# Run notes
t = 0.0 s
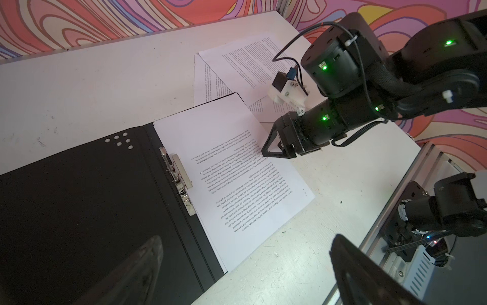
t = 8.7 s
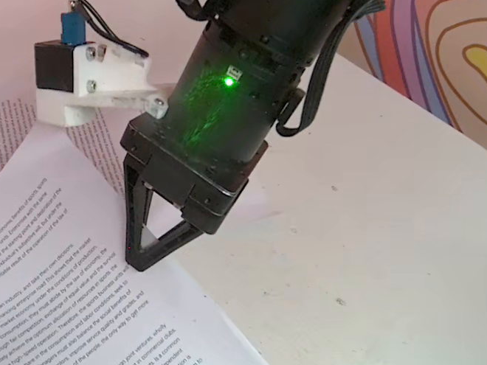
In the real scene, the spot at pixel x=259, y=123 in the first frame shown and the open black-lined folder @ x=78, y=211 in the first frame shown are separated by 368mm, point to point.
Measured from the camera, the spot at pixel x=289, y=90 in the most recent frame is 287mm away.
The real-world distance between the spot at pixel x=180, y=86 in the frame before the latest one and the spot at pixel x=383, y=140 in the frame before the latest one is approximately 586mm.
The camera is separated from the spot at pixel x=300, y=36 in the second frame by 269mm.
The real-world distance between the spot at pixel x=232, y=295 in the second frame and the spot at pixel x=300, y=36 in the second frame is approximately 203mm.
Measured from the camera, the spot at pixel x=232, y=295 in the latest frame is 400mm away.
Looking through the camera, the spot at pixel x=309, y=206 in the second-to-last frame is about 362mm away.
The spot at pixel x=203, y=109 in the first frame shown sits 409mm from the camera.
